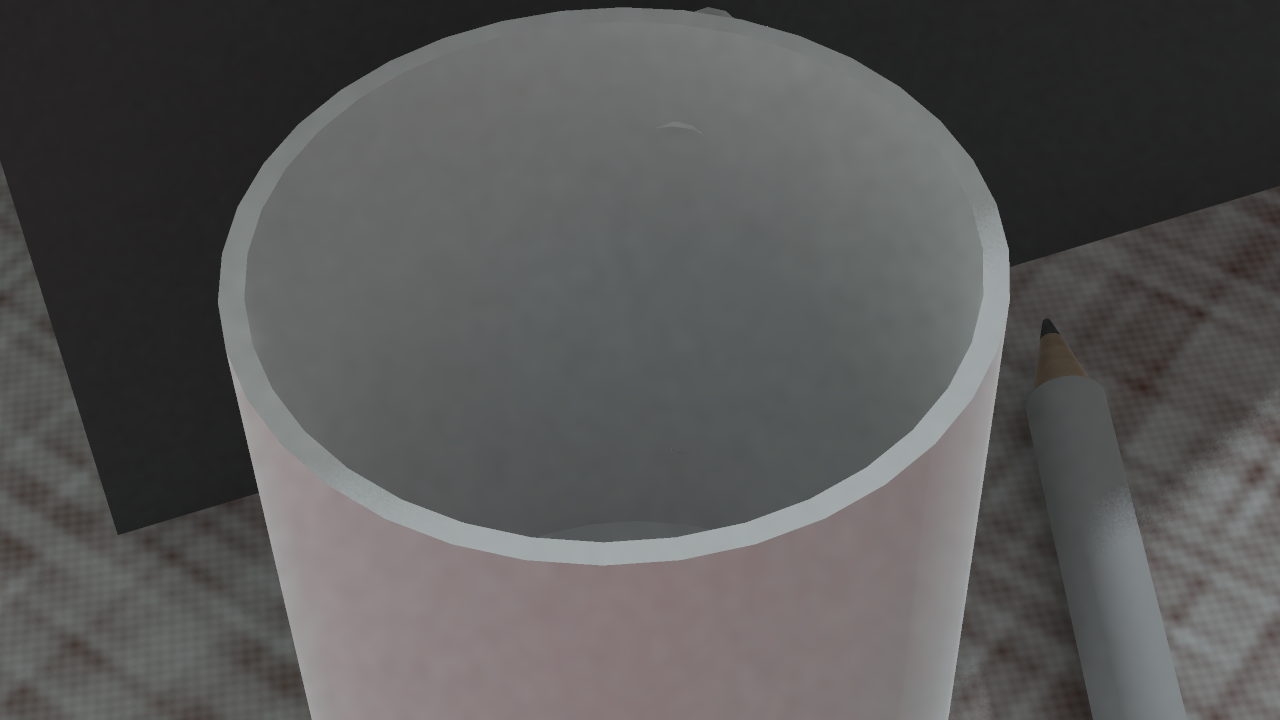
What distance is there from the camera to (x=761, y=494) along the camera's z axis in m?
0.346

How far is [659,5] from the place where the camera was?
0.329 metres

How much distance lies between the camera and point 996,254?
0.830 feet

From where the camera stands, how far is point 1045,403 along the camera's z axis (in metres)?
0.365

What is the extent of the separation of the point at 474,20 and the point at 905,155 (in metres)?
0.076

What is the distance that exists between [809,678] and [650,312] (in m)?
0.089

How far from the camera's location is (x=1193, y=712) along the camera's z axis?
0.337 metres

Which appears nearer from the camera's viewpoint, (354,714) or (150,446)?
(354,714)

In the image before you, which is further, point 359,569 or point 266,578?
point 266,578

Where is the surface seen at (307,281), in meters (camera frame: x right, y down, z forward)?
(-0.043, -0.010, 0.280)

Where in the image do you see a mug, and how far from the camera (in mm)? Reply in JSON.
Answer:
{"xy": [620, 378], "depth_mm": 334}

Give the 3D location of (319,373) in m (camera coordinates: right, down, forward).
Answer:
(-0.043, 0.002, 0.291)

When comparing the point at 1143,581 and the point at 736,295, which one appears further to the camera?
the point at 1143,581

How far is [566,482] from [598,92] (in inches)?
3.15

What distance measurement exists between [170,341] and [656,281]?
7.8 centimetres

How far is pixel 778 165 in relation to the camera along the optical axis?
0.966ft

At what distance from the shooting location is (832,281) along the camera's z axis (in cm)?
30.3

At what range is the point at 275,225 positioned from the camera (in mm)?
266
